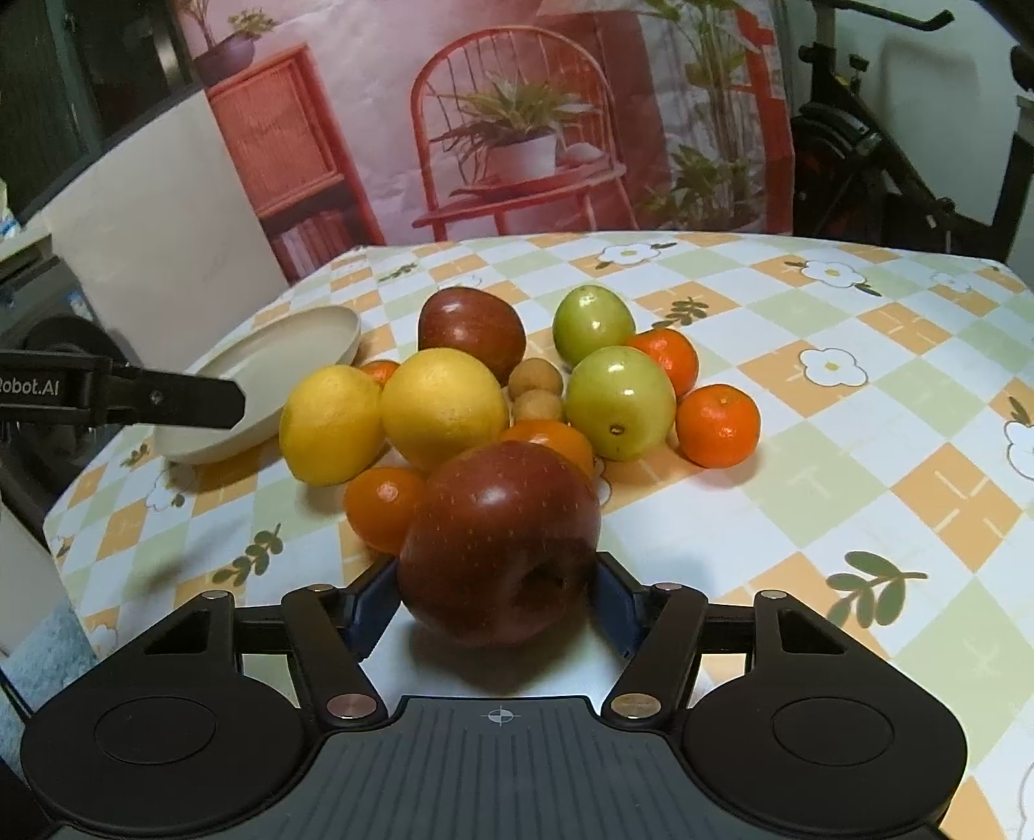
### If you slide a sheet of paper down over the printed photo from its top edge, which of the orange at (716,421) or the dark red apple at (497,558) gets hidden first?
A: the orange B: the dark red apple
A: the orange

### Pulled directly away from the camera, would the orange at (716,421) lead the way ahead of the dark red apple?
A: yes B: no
A: yes

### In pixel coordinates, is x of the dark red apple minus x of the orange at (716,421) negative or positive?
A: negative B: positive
A: negative

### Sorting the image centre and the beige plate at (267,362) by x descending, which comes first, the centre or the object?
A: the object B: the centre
B: the centre

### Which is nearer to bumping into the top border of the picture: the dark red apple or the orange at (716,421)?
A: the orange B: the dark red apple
A: the orange

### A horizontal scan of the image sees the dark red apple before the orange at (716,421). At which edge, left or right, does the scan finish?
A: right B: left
A: right

